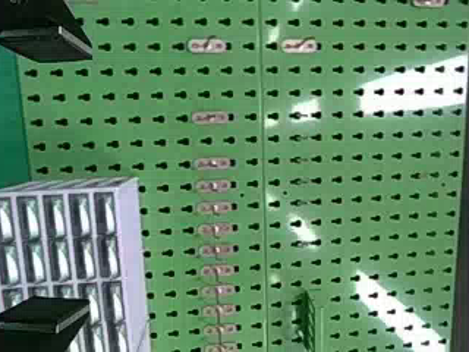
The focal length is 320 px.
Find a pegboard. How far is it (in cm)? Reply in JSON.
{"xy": [336, 135], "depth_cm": 74.2}
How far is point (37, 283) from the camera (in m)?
0.541
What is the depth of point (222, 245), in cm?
72.6
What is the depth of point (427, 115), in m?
0.741
